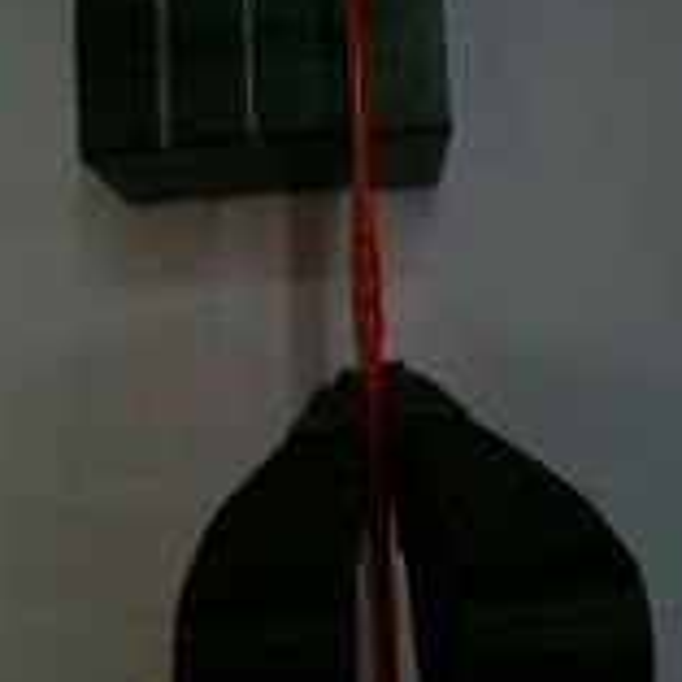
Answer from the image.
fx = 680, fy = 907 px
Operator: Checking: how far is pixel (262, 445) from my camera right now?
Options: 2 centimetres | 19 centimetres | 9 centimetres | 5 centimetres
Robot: 19 centimetres
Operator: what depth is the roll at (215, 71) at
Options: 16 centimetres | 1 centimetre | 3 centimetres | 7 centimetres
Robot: 16 centimetres
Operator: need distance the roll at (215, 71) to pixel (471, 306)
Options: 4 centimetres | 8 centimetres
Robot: 8 centimetres
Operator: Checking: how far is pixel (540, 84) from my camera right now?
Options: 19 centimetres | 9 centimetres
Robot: 19 centimetres
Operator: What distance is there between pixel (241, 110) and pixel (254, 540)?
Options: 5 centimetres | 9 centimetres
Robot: 9 centimetres
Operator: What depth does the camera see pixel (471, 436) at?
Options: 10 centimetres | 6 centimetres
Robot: 10 centimetres
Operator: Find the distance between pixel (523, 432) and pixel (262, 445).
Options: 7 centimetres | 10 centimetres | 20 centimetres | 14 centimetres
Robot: 7 centimetres
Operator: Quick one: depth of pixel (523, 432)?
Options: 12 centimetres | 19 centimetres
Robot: 19 centimetres
